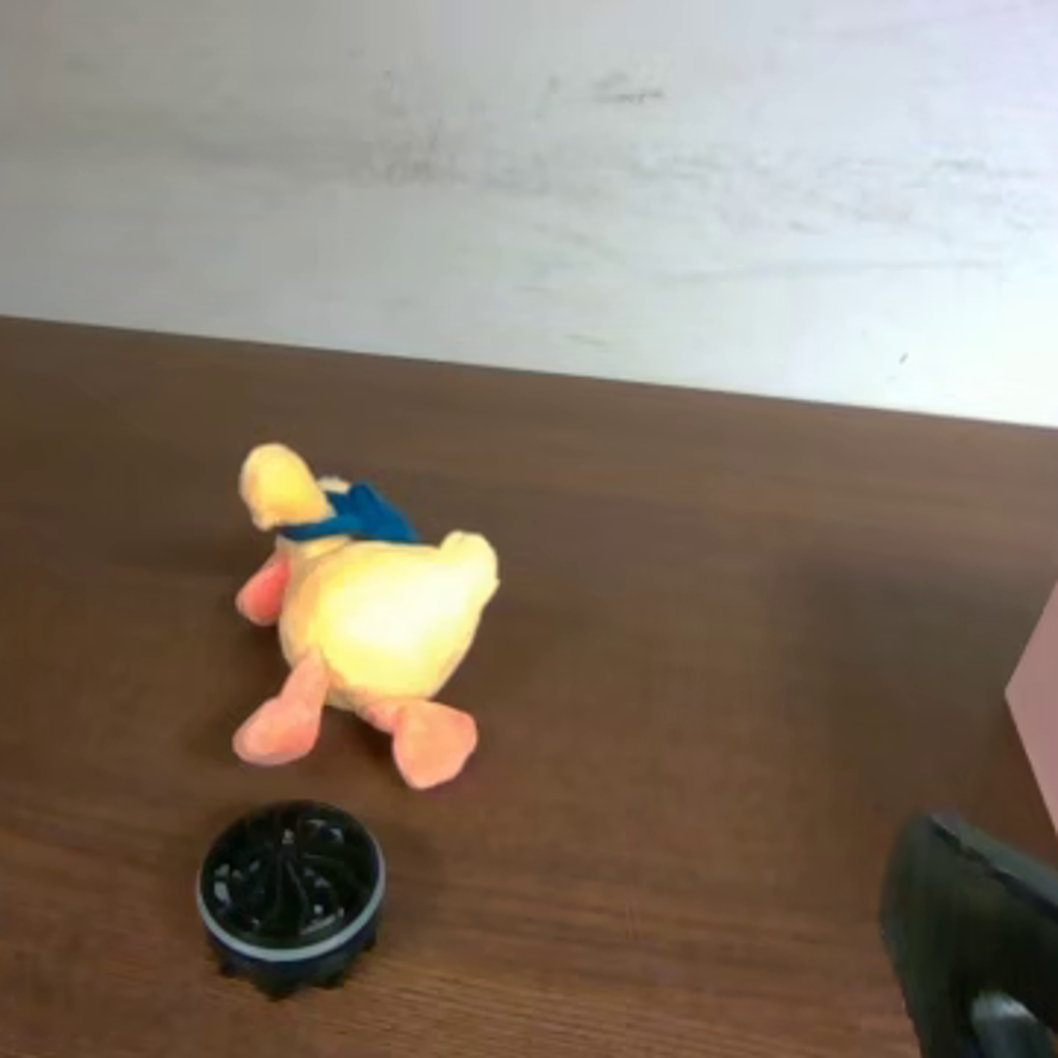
0.8 inches: is the black disc seen at <292, 889> wider than that? yes
depth from camera for the black disc seen at <292, 889>
I need it in inches. 10.2 inches
